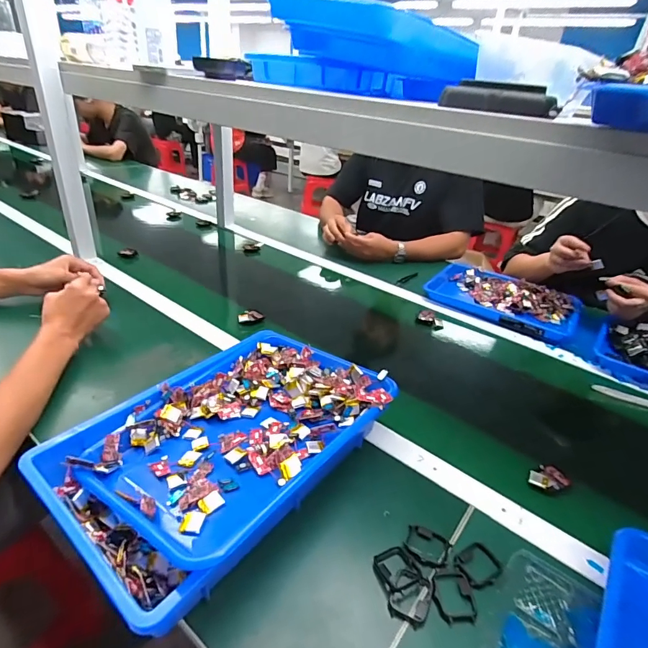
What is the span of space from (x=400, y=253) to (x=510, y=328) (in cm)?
34.9

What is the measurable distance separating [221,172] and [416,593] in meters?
1.108

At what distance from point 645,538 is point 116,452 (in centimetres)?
56.7

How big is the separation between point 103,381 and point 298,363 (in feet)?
1.002

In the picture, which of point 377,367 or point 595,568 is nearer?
point 595,568

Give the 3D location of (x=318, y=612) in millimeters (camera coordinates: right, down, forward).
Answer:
(-5, 277, 396)

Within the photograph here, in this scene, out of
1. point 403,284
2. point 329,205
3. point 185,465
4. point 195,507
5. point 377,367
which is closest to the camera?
point 195,507

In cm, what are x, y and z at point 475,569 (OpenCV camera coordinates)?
(15.4, 25.0, 42.1)

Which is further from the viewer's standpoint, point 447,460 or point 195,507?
point 447,460

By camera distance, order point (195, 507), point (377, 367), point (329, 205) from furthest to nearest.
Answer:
point (377, 367), point (329, 205), point (195, 507)

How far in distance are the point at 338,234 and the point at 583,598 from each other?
2.817 feet

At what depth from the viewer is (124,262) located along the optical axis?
1.026m

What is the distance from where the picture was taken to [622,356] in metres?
0.727

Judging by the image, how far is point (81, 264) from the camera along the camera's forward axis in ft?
2.680

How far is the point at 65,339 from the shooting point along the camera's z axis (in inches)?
25.30

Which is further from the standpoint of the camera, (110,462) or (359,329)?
(359,329)

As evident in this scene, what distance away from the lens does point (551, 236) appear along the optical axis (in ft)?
3.198

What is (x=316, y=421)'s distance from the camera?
50.0 centimetres

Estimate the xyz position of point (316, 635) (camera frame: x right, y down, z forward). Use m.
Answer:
(-0.007, 0.286, 0.380)

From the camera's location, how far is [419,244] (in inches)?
43.55

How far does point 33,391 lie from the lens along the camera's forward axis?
21.70 inches

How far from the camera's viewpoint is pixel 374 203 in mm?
1266

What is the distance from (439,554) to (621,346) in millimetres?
545
